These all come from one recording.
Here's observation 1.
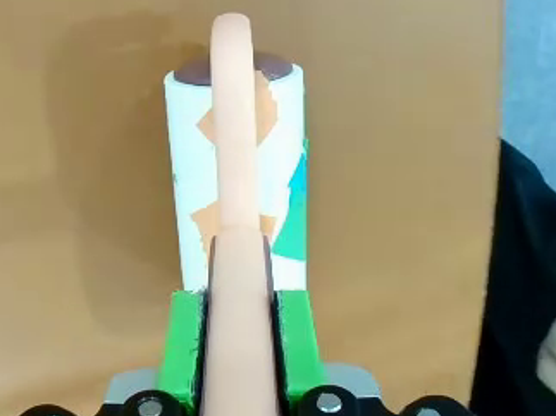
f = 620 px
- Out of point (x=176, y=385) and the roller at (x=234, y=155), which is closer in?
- point (x=176, y=385)
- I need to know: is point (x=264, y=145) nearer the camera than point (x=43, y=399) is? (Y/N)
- Y
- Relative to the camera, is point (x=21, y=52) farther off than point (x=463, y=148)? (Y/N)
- N
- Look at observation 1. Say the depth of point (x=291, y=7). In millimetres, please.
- roughly 241 mm
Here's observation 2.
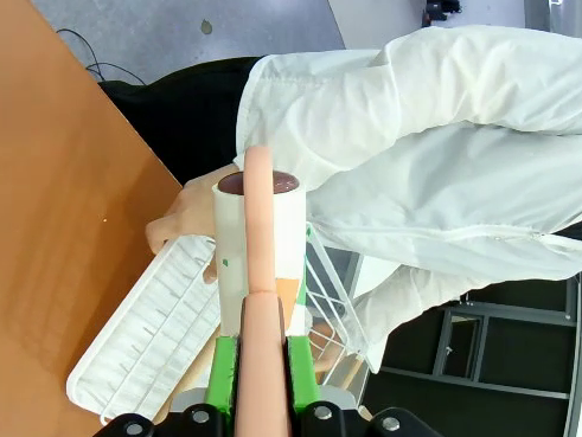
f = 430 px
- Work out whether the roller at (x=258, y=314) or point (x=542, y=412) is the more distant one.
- point (x=542, y=412)
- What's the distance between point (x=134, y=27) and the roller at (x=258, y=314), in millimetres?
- roughly 1680 mm
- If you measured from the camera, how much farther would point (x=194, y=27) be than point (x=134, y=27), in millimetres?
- roughly 327 mm
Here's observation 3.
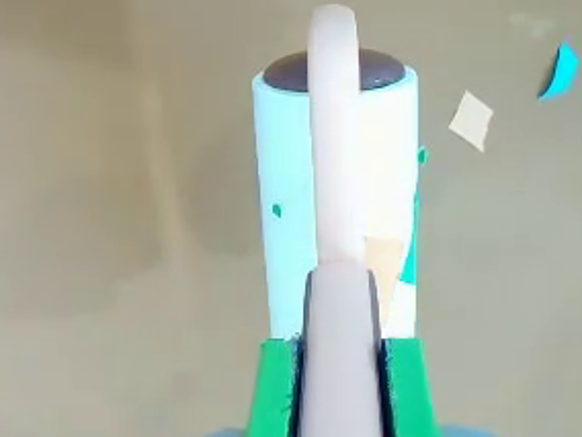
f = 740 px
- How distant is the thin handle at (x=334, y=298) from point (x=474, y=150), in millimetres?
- roughly 235 mm
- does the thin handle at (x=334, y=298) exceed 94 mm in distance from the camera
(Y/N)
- Y
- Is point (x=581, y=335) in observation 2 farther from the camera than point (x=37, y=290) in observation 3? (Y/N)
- Y
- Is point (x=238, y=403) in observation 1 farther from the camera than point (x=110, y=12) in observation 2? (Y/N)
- N
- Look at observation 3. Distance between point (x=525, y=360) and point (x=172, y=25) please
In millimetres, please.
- roughly 301 mm
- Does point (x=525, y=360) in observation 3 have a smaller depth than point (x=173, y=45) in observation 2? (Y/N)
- Y
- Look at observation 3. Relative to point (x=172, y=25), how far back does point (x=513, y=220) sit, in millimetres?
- roughly 134 mm
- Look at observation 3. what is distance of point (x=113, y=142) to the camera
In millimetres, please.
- roughly 259 mm
